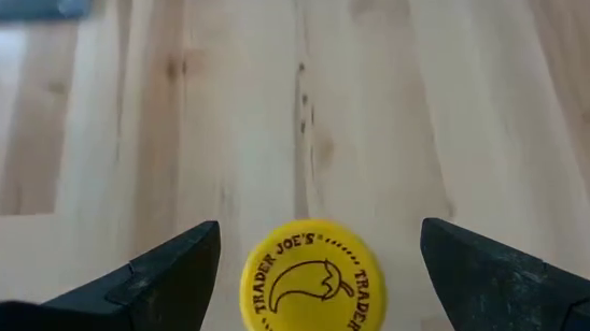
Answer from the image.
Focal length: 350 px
How much farther away does pixel (405, 123) sit than pixel (162, 260) (cm)? Just the number.
Answer:
17.0
When you look at this picture and think about how far things are from the camera, which would you say is nearer, pixel (315, 247) or pixel (212, 315)?
Answer:
pixel (315, 247)
In this photo, does pixel (447, 13) lie less than 12 centimeters from the point the shot was taken from?
Answer:
no
how far away is pixel (561, 68) from the camera in this shot
Measure in cm. Just the number.
Answer:
25.5
What's the spatial distance between pixel (405, 123) and pixel (315, 247) (cm)? Just the number.
Answer:
15.7
Estimate depth: pixel (22, 44). Measure in cm. Just the number.
Answer:
27.9
Distance, pixel (212, 315) to pixel (561, 68) (cm)? Just the number.
Answer:
29.5
